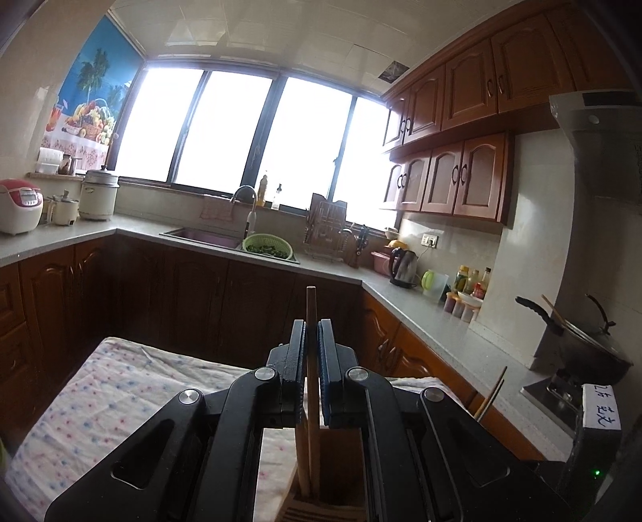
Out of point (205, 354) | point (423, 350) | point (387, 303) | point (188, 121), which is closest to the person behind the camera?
point (423, 350)

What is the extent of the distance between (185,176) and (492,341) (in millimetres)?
2281

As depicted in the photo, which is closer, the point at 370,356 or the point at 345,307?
the point at 370,356

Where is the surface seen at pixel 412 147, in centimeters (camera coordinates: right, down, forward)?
(68.2, -76.6, 140.5)

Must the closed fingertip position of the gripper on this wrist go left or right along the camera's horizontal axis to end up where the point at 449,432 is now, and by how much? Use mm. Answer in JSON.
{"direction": "right", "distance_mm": 37}

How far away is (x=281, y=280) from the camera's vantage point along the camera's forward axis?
128.6 cm

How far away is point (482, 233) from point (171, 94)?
103.28 inches

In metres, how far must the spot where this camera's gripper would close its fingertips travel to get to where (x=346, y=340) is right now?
1.30

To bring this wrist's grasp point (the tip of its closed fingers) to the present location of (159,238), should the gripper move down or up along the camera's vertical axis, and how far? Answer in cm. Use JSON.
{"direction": "up", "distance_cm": 16.6}

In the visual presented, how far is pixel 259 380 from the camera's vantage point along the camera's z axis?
0.07 meters

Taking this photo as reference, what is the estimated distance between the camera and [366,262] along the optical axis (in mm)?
1820

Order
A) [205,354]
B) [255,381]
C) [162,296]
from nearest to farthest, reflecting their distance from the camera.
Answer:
[255,381]
[162,296]
[205,354]

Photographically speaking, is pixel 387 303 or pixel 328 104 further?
pixel 328 104

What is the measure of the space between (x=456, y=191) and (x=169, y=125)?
7.194 feet

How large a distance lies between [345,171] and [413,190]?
70.6cm

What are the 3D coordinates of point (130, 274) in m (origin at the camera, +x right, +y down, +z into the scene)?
(-1.007, 0.061, 1.139)

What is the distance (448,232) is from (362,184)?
0.87m

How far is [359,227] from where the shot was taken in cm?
205.6

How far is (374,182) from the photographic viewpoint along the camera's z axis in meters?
2.04

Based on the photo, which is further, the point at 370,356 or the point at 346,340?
the point at 346,340

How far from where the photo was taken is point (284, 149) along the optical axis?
187.7 cm

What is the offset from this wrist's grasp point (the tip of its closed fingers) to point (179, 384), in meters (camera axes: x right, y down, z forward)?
(-0.220, 0.172, 0.216)

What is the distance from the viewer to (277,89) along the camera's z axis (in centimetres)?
173.2

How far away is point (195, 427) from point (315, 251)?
1.64m

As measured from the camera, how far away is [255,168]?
1.85 metres

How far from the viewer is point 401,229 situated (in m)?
2.09

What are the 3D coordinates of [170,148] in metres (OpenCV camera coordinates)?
(-1.172, -0.974, 1.698)
